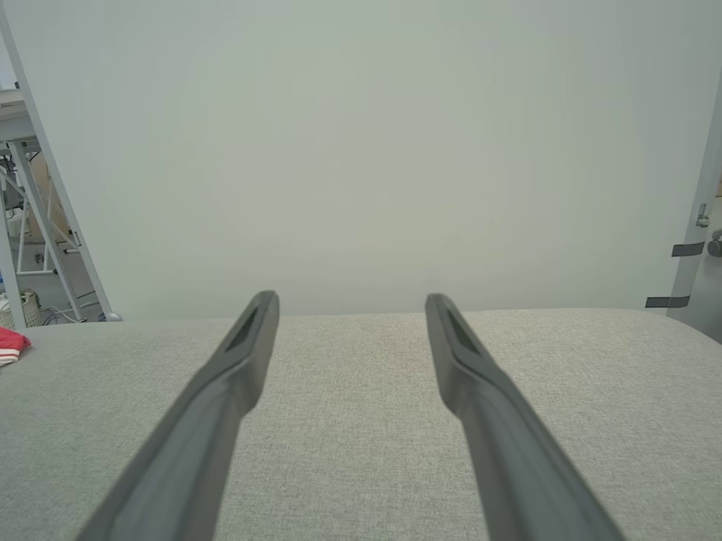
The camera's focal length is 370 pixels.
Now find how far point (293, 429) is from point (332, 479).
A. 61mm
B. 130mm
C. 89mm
A
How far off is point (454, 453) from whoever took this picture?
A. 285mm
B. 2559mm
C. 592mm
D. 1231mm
A
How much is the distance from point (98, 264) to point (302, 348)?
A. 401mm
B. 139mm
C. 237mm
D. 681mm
D
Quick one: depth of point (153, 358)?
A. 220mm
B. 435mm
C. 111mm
B
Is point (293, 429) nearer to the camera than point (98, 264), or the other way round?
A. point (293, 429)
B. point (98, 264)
A
